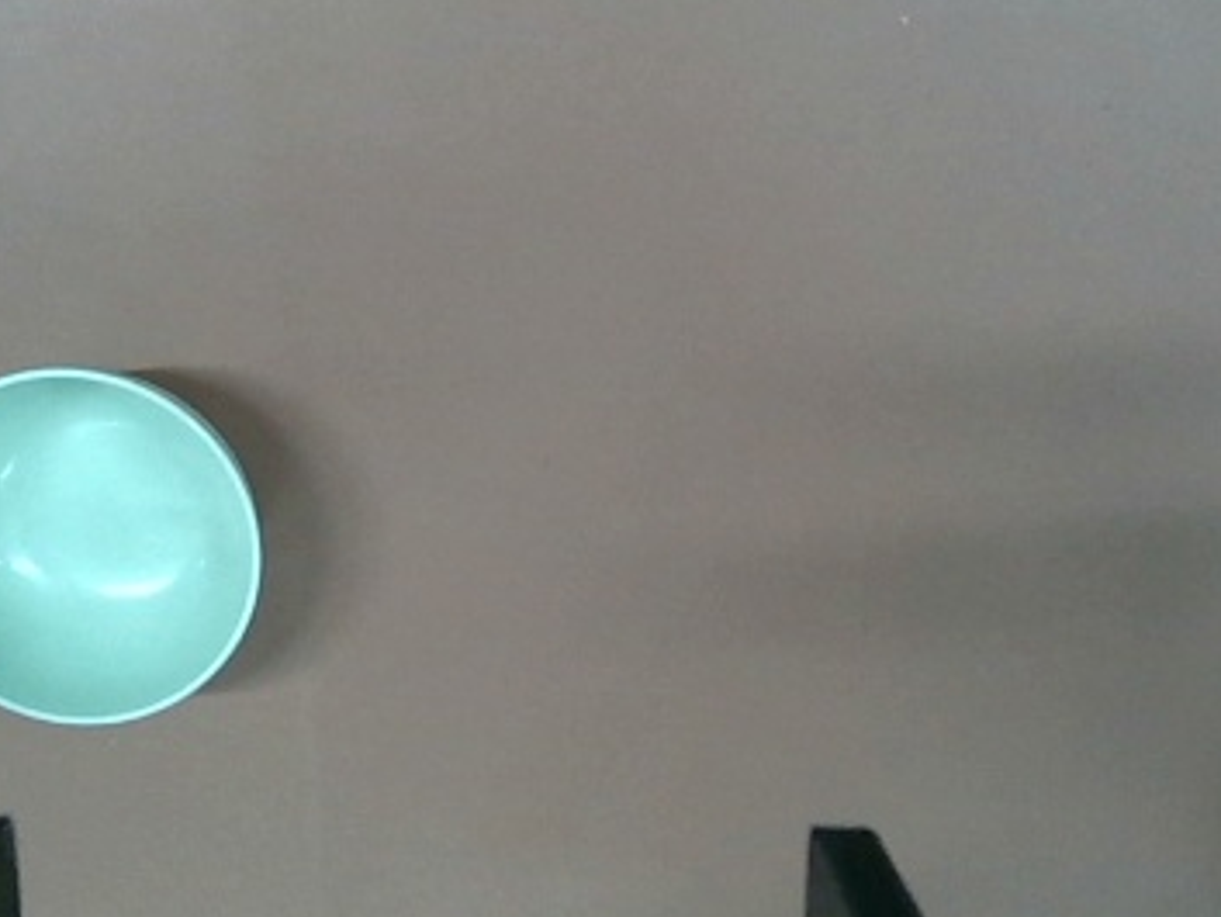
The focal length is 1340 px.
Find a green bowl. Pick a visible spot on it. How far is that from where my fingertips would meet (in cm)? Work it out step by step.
Where the fingertips would meet: at (425, 856), depth ≈ 16.4 cm
Green bowl: at (70, 517), depth ≈ 52.9 cm
Forward = object depth − fingertip depth = 52.9 − 16.4 = 36.5 cm
Right of the fingertips ≈ -16.4 cm
Down from the fingertips ≈ -0.1 cm
Total distance = √(forward² + right² + down²) = √(36.5² + (-16.4)² + (-0.1)²) = 40.0 cm
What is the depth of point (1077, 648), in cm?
54.5
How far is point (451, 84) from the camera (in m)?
0.498
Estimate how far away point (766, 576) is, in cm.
53.8
